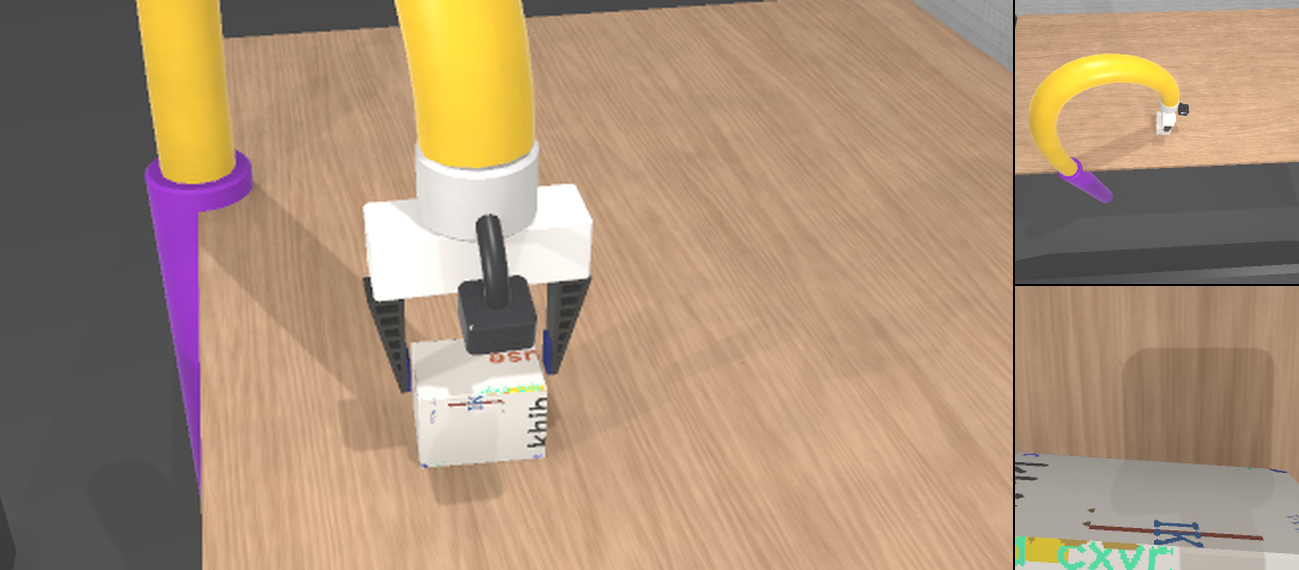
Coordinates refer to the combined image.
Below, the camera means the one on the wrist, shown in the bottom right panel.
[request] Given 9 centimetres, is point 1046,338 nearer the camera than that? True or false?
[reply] false
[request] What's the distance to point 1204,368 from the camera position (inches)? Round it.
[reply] 5
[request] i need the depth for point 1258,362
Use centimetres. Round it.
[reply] 13
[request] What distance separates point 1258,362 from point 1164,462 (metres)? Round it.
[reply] 0.04
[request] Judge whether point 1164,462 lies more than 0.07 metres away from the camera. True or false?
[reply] true
